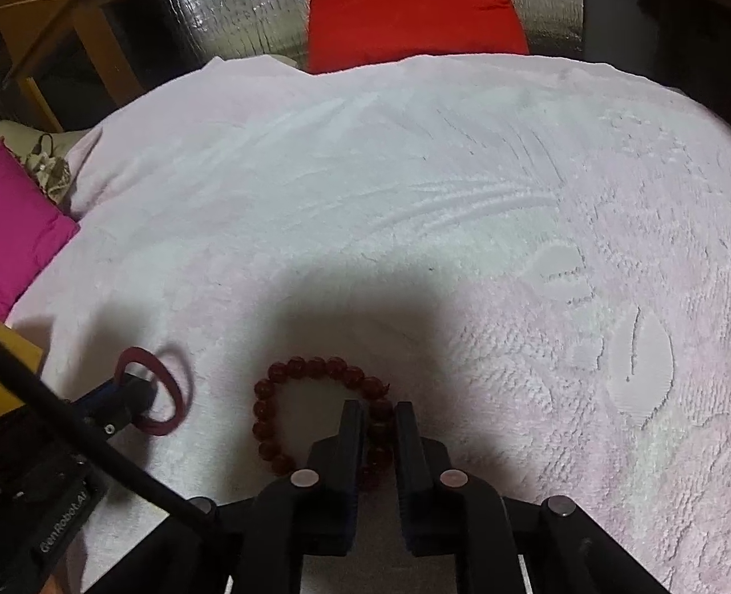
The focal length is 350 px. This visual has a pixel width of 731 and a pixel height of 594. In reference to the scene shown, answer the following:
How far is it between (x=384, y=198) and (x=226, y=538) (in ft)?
0.633

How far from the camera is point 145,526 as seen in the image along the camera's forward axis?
12.1 centimetres

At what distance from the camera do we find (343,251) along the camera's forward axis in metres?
0.189

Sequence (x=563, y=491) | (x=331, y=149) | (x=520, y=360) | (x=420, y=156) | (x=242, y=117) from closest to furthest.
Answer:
(x=563, y=491), (x=520, y=360), (x=420, y=156), (x=331, y=149), (x=242, y=117)

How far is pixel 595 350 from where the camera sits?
0.126 m

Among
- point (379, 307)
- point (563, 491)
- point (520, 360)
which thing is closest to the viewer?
point (563, 491)

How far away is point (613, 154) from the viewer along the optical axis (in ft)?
0.654

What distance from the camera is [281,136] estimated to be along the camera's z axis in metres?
0.319

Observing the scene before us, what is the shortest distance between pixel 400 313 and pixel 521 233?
0.257ft

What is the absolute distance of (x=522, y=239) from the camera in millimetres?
166

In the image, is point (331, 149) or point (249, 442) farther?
point (331, 149)

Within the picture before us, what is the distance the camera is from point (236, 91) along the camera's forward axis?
41.0 centimetres

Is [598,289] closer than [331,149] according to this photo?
Yes

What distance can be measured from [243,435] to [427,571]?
0.315ft

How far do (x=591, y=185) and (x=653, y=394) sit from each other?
0.137 meters

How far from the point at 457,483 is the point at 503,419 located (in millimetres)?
57

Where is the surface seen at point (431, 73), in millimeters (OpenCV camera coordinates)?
(75, -263, 345)

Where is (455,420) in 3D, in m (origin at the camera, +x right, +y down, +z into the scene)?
(0.034, 0.046, 0.124)

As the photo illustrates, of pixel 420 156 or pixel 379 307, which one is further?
pixel 420 156

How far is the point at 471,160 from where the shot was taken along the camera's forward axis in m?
0.219

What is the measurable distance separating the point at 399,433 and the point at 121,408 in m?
0.139

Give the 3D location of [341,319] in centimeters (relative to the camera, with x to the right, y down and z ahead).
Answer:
(-1.1, 1.0, 16.4)

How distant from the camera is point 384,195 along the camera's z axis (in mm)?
211
